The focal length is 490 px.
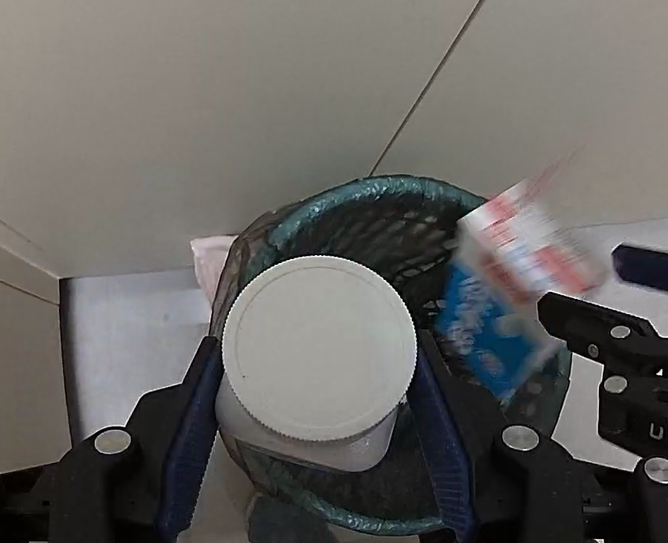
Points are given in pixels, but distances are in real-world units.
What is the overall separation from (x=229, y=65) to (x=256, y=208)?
0.258 meters

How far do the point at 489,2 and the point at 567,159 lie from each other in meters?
0.307

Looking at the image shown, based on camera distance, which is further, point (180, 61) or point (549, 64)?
point (549, 64)

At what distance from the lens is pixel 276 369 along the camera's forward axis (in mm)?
89

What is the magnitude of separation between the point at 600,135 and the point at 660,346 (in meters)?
0.375

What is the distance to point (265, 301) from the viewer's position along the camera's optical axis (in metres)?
0.094

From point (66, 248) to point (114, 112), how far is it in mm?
340

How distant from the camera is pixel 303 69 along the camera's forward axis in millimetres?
275

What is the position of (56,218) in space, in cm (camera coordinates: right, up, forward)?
(-28.3, 5.0, 44.4)

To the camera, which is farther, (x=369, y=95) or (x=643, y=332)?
(x=369, y=95)

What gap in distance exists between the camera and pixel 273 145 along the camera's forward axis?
0.369 m

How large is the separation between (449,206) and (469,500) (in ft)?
1.133

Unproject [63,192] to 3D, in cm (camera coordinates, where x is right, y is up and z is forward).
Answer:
(-23.9, 6.7, 38.4)

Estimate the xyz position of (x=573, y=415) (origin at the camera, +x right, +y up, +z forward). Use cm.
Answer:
(50.0, -30.8, 91.1)

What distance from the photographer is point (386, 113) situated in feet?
1.132

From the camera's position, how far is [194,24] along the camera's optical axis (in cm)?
21.6

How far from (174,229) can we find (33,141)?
0.832 ft

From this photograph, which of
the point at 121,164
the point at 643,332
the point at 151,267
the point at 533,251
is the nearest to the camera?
the point at 643,332

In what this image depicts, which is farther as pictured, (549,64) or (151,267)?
(151,267)

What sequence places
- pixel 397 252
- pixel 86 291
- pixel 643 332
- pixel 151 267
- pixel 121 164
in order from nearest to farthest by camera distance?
1. pixel 643 332
2. pixel 121 164
3. pixel 397 252
4. pixel 151 267
5. pixel 86 291

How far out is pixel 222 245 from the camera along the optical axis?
0.581 meters

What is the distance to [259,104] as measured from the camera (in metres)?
0.305

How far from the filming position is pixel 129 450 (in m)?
0.072
